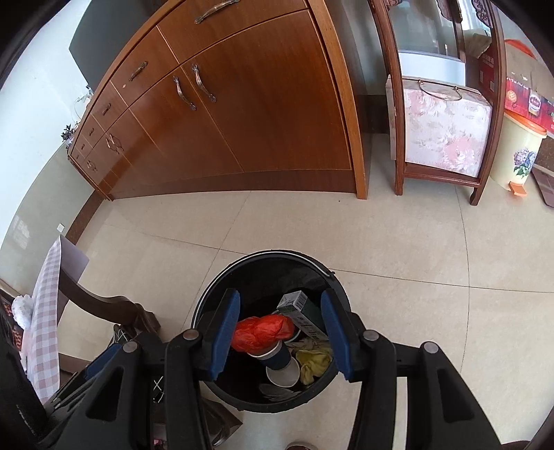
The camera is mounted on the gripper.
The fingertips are 38.7 cm off the floor.
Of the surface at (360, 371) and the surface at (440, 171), the surface at (440, 171) is lower.
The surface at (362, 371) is 42.4 cm above the floor.
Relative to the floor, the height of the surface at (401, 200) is 0.0 cm.
